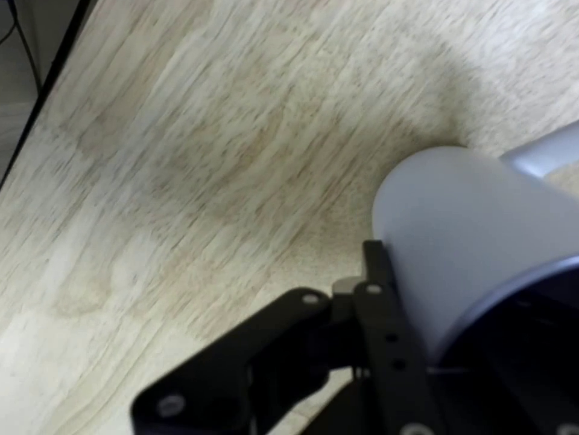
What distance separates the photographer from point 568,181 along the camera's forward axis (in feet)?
0.713

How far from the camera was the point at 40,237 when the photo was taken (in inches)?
9.55

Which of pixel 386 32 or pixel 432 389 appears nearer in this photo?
pixel 432 389

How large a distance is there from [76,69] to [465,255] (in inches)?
7.38

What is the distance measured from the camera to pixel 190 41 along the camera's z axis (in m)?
0.199

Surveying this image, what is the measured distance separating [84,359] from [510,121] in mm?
275

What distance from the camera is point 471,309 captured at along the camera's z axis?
3.91 inches

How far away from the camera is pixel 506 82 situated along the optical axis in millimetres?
199

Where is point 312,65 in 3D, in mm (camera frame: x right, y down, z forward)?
(11, -69, 201)

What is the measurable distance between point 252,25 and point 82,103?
3.47 inches

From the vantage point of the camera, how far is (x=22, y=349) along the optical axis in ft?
0.901

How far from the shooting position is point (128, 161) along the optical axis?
0.223 m

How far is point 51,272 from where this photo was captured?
251 millimetres

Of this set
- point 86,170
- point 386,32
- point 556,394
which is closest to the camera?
point 556,394

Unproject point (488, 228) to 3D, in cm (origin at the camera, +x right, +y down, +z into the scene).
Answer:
(5.1, 0.3, 11.2)

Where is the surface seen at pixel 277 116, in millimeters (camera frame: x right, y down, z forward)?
(-6, -48, 211)

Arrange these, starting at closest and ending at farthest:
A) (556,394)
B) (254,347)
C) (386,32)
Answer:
(556,394) < (254,347) < (386,32)

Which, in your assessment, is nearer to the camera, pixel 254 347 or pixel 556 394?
pixel 556 394

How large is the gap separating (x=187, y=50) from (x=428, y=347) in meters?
0.162

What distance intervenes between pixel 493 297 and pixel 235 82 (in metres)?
0.152

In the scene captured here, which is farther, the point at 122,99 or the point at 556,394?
the point at 122,99

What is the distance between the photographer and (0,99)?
0.915 metres

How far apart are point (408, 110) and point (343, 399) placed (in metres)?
0.154
